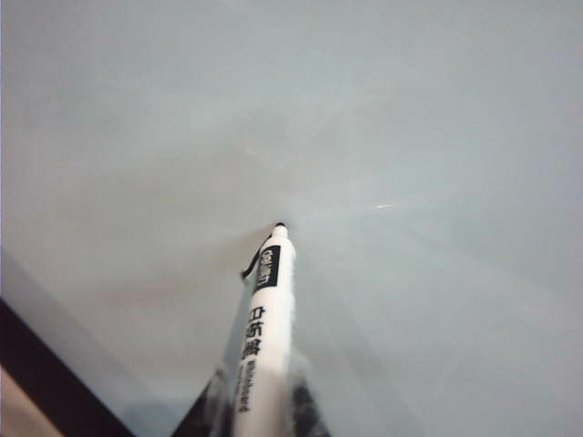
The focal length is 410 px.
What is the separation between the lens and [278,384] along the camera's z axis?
0.10m
